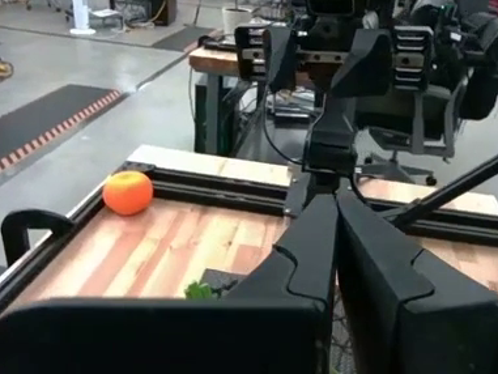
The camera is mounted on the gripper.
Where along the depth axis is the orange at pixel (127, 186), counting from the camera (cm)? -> 68.3
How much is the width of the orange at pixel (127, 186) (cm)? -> 7.7
